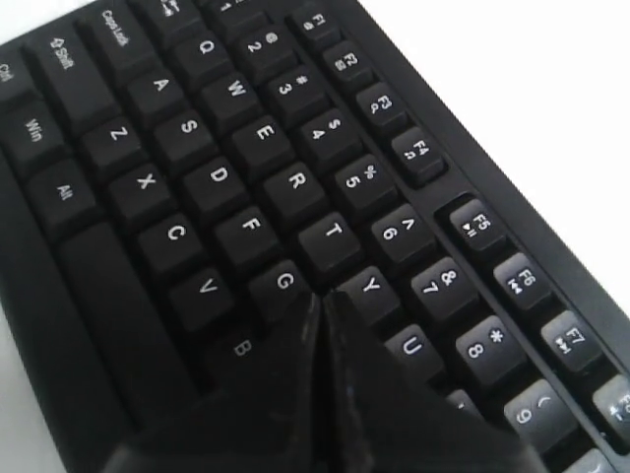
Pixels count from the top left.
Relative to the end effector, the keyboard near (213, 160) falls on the left.
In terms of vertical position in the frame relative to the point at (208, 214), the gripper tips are further down.
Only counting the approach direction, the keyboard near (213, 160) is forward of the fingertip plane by 4 centimetres.
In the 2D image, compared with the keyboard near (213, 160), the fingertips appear lower.
